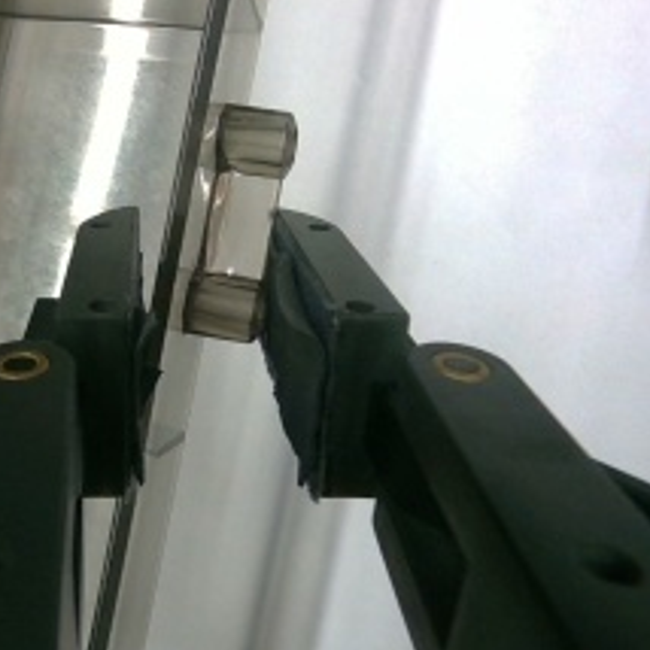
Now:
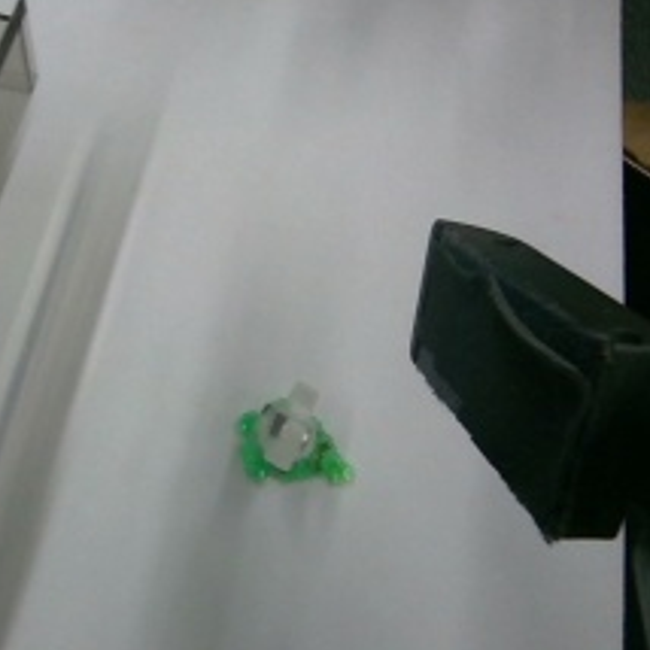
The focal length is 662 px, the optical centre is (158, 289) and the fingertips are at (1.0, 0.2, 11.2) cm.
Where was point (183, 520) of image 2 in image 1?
[594, 269]
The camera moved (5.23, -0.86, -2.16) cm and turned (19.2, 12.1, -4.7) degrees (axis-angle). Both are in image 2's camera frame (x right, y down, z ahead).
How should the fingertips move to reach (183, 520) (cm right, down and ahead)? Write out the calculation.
In image 1: (594, 269)
Lens distortion: small
Corrected for the turn = (594, 269) rotated by (-19.2, -12.1, 4.7) degrees = (423, 517)
Disparity in x = 423 - 183 = 240 px
Pixels from centre = 423 - 158 = 265 px
Depth = (focal length * move right - pixels from centre * move ahead) / disparity = (662 * 5.23 - 265 * (-2.16)) / 240 = (3462.26 - (-572.4)) / 240 = 4034.66 / 240 = 16.8 cm
Right of the camera = (x - centre x) * depth / focal length = (183 - 158) * 16.8 / 662 = 0.6 cm
Down from the camera = (y - centre y) * depth / focal length = (520 - 289) * 16.8 / 662 = 5.9 cm
From the fingertips = (right, down, depth) - fingertips = (0.6, 5.9, 16.8) - (1.0, 0.2, 11.2) = (-0.4, 5.7, 5.6) cm
If I closed now, would that point be between the fingertips? no
